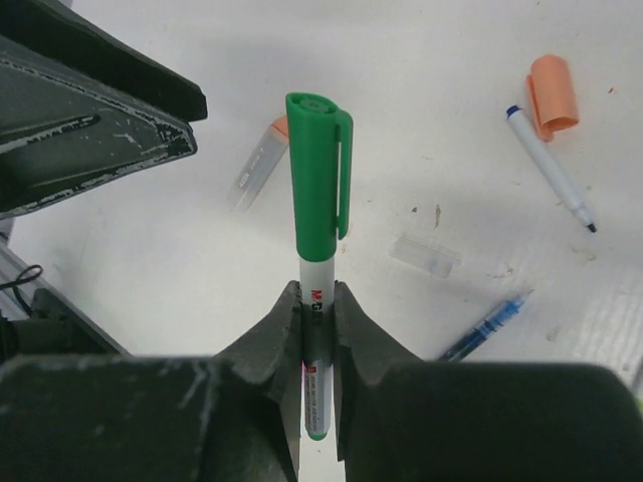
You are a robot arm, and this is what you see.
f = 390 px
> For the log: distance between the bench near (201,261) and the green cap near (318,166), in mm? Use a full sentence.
The estimated distance from the green cap near (318,166) to the bench near (201,261) is 307 mm.
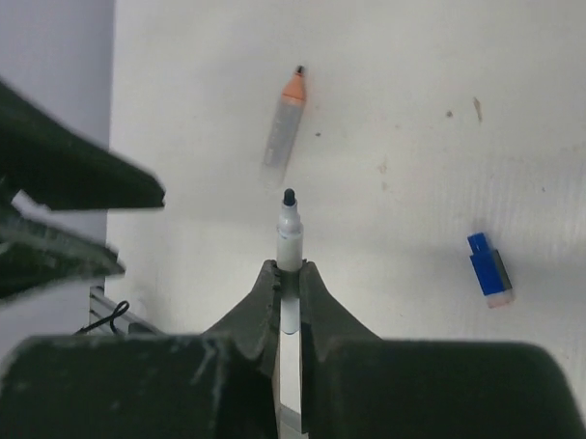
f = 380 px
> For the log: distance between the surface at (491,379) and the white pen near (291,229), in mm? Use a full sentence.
The estimated distance from the white pen near (291,229) to the surface at (491,379) is 87 mm.
